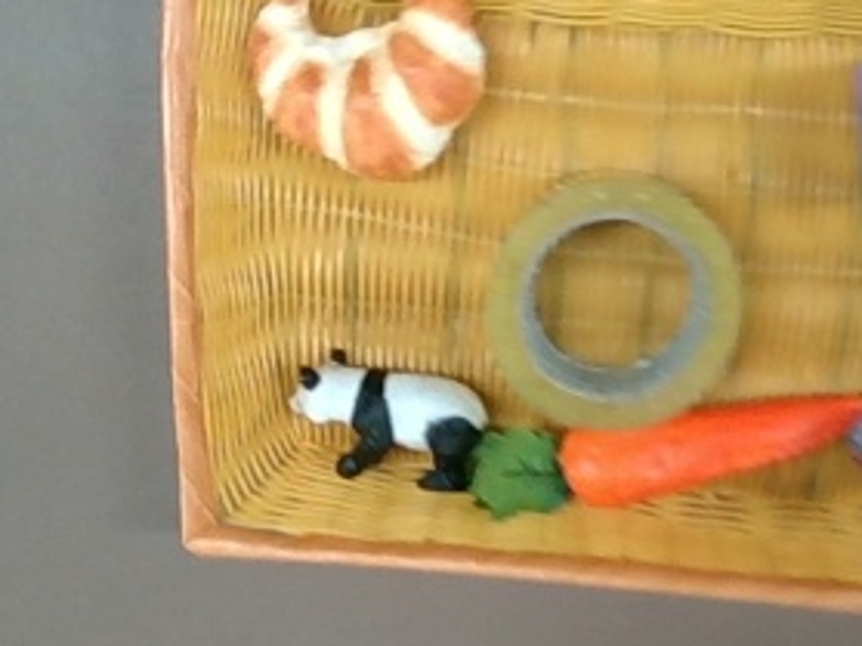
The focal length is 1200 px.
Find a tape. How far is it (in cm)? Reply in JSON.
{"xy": [582, 397], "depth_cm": 53.3}
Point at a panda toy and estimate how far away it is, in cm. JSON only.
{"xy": [415, 412], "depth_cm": 54.9}
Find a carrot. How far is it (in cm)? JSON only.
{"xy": [616, 468], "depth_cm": 54.5}
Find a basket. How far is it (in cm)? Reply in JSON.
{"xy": [671, 44], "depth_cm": 54.3}
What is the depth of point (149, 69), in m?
0.556
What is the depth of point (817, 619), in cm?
59.4
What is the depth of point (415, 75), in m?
0.502
